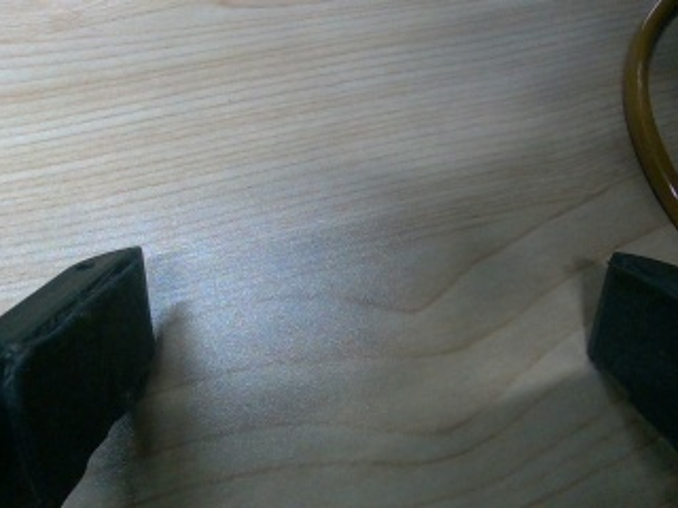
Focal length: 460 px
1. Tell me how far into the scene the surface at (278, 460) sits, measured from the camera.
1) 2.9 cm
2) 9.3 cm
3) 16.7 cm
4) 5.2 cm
2
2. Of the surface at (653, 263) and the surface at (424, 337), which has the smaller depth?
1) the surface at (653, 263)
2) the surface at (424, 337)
1
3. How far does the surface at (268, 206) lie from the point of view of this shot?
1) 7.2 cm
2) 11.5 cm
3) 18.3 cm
2
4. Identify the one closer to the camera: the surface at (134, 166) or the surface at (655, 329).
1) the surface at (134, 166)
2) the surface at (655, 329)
2
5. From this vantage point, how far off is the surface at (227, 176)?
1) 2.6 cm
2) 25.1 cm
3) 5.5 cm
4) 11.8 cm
4
